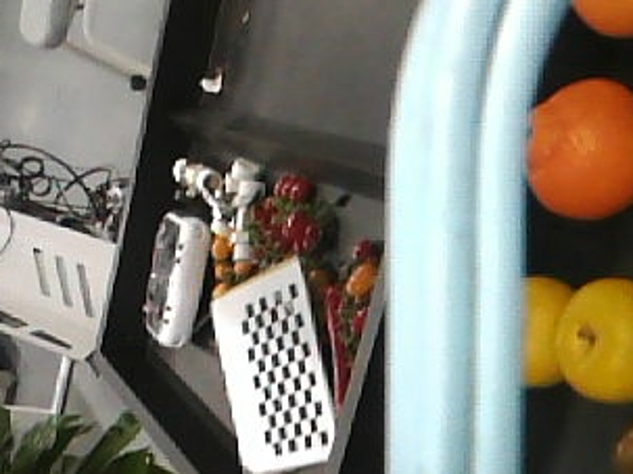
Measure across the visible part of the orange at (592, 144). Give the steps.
Actual size: about 9.3 cm
Opposite edges: (592, 78), (592, 218)
Apparent size = 218 - 78 = 140 px
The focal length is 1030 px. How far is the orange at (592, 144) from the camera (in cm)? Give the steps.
Depth = focal length * actual size / apparent size = 1030 * 9.3 / 140 = 68.4 cm
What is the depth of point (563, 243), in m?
0.80
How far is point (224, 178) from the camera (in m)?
1.33
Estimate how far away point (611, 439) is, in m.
0.73
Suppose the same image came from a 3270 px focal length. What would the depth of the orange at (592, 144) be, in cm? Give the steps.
Depth = focal length * actual size / apparent size = 3270 * 9.3 / 140 = 217.2 cm
